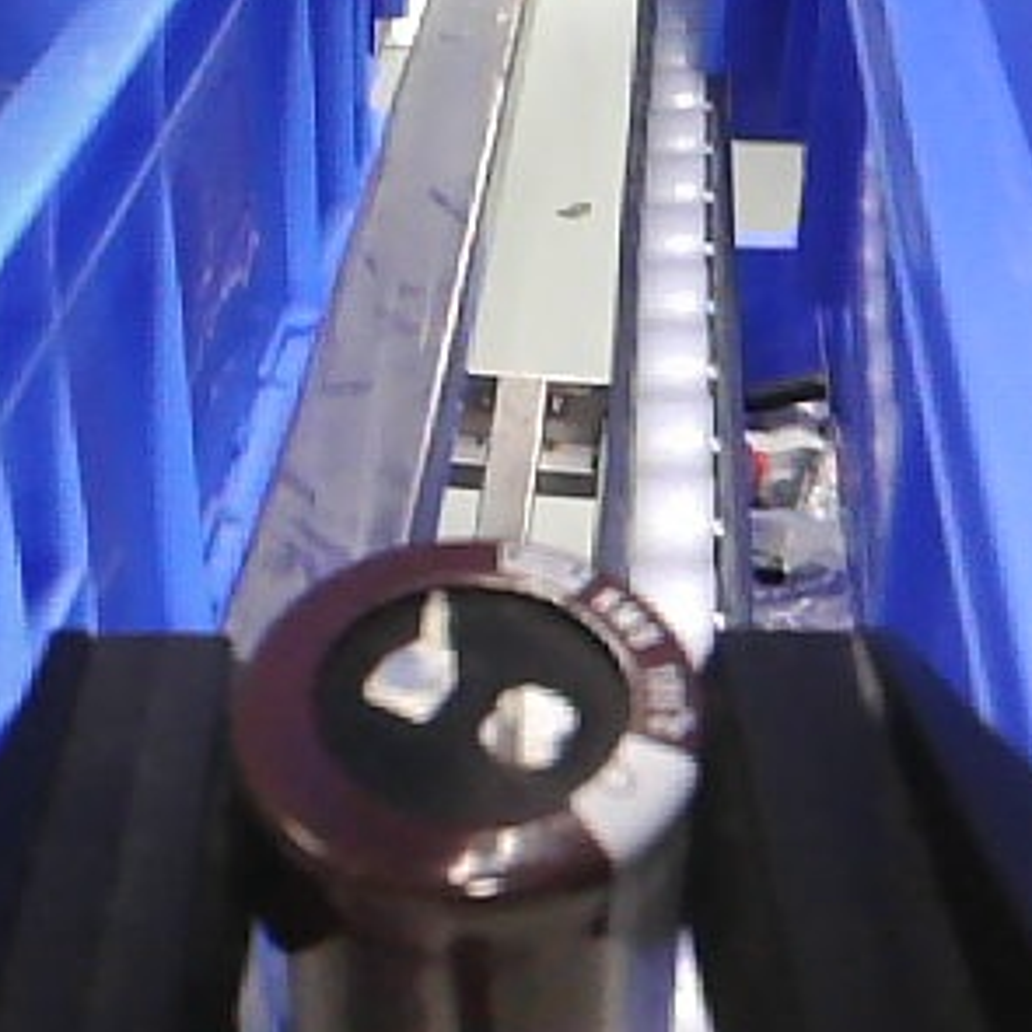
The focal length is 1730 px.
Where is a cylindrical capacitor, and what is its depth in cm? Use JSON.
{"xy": [463, 718], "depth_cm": 10.2}
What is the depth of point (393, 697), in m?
0.104
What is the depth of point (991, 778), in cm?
9.2
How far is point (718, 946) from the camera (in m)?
0.098
